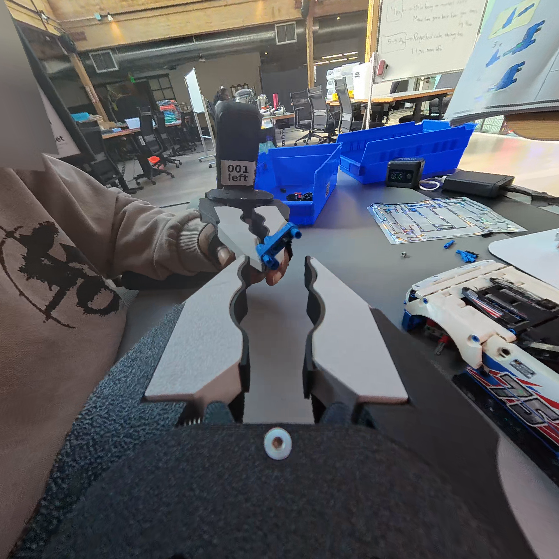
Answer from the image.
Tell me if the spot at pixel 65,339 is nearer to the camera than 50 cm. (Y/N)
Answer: Y
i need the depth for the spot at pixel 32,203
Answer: 24.2 cm
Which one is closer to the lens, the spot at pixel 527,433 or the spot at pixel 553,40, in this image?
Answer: the spot at pixel 527,433
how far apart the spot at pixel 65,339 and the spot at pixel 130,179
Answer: 518.1 cm
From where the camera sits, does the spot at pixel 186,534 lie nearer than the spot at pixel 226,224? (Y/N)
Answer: Y
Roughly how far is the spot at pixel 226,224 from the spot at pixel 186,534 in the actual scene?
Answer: 18.0 cm
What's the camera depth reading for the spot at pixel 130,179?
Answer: 431.6 cm
